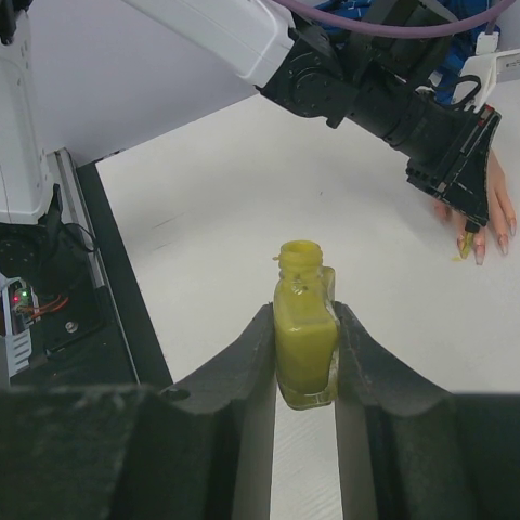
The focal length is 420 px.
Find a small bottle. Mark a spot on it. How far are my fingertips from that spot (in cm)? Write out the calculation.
Where the fingertips would meet: at (305, 314), depth ≈ 14.9 cm
Small bottle: at (307, 325), depth ≈ 11.0 cm
Forward = object depth − fingertip depth = 11.0 − 14.9 = -3.9 cm
Right of the fingertips ≈ 0.1 cm
Down from the fingertips ≈ -0.2 cm
Total distance = √(forward² + right² + down²) = √((-3.9)² + 0.1² + (-0.2)²) = 3.9 cm
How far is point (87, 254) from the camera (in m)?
0.564
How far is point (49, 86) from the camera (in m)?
0.667
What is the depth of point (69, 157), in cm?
74.0
